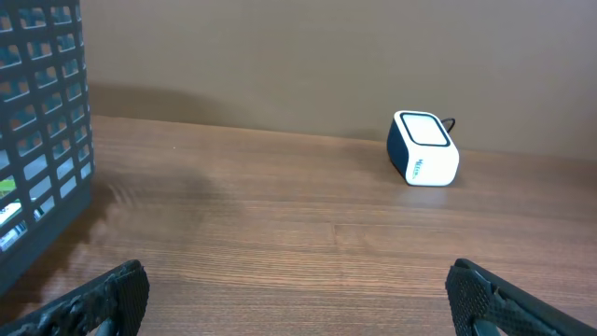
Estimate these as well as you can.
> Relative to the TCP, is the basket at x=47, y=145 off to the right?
No.
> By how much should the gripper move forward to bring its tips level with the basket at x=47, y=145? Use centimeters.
19.0 cm.
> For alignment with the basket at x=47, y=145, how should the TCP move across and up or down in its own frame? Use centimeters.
Left: 23.5 cm / down: 3.1 cm.
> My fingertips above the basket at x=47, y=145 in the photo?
No.
